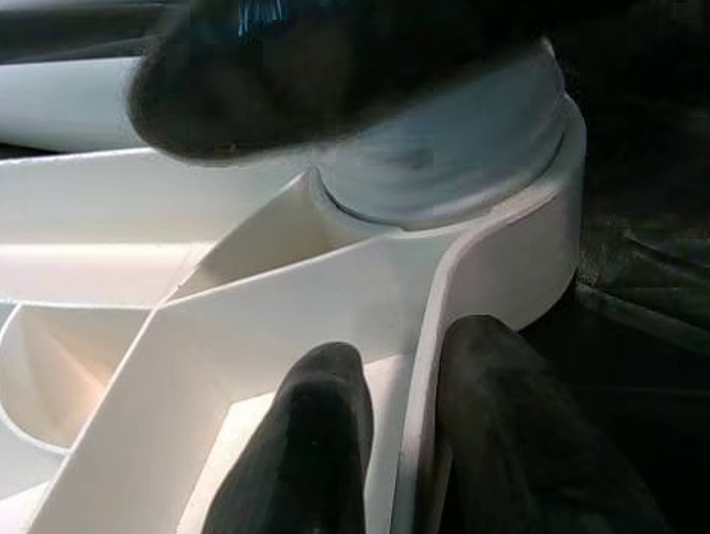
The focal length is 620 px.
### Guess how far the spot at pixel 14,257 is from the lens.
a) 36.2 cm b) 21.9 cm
b)

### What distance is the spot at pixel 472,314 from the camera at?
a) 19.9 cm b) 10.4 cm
b)

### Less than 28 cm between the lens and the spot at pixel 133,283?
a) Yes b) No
a)

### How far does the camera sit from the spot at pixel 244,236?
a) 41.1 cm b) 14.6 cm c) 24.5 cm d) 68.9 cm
b)

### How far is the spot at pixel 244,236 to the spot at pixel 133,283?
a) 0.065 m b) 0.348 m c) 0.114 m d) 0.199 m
a)

